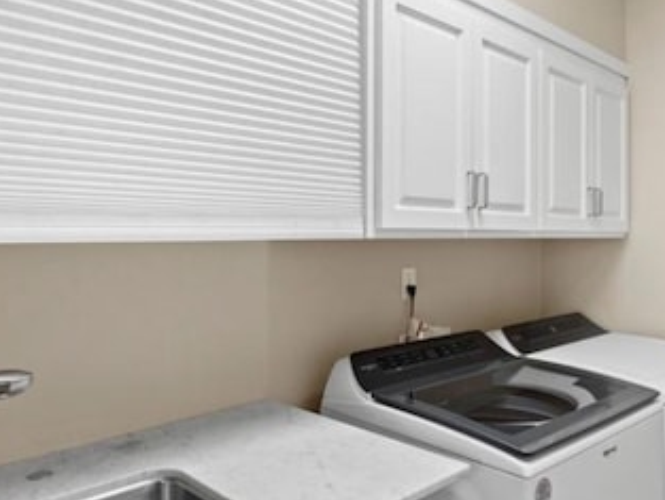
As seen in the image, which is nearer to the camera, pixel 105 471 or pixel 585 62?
pixel 105 471

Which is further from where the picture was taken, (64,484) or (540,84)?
(540,84)

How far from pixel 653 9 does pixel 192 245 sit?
2.24 m

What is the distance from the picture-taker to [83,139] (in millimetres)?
1099

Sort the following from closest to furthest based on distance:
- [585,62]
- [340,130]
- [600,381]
[340,130] < [600,381] < [585,62]

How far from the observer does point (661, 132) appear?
98.2 inches

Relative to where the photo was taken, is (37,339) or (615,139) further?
(615,139)

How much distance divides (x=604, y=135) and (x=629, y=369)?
3.22ft

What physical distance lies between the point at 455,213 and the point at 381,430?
63cm

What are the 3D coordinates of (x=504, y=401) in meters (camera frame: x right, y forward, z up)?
(0.53, 1.80, -0.45)

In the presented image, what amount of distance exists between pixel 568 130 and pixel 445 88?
2.43 ft

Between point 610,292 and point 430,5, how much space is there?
1.67m

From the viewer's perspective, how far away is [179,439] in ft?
4.86

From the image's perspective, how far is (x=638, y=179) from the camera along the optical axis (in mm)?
2574

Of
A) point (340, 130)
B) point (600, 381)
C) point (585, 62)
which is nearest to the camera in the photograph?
point (340, 130)

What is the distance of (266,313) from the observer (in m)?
1.77

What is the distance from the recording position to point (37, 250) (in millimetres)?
1376

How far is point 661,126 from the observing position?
249 centimetres

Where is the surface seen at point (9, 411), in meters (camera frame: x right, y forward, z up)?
(-0.68, 1.36, -0.34)

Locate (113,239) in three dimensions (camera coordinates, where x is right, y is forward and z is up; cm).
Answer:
(-39, 114, 2)

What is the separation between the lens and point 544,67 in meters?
2.04

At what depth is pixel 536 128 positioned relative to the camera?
199 centimetres

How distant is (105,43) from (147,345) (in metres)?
0.74
